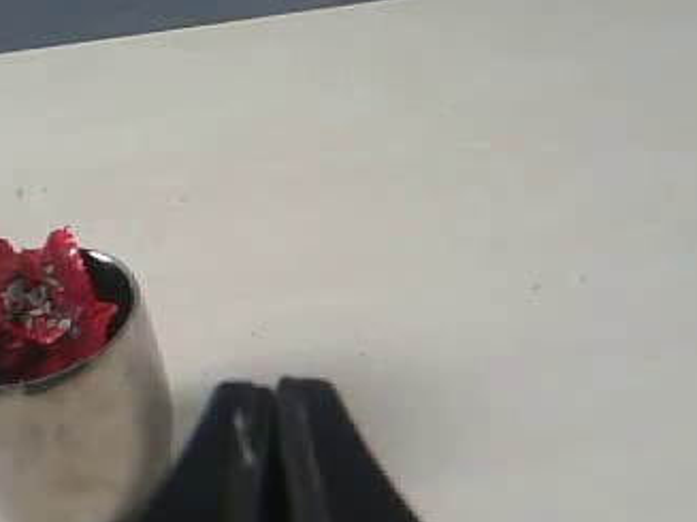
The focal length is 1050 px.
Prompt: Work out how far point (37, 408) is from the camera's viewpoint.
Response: Point (37, 408) appears at a camera distance of 30.0 cm.

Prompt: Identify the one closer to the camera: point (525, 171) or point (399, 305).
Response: In this photo, of point (525, 171) and point (399, 305), the one closer to the camera is point (399, 305).

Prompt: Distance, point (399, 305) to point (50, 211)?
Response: In the real scene, point (399, 305) and point (50, 211) are separated by 18.3 cm, point to point.

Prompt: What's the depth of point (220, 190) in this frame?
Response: Measured from the camera, point (220, 190) is 50.5 cm away.

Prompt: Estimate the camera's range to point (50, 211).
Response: From the lens, point (50, 211) is about 49.8 cm away.

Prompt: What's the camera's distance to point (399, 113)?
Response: The distance from the camera to point (399, 113) is 55.4 cm.

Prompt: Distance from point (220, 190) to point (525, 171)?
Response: A string stretched from point (525, 171) to point (220, 190) would measure 14.6 cm.

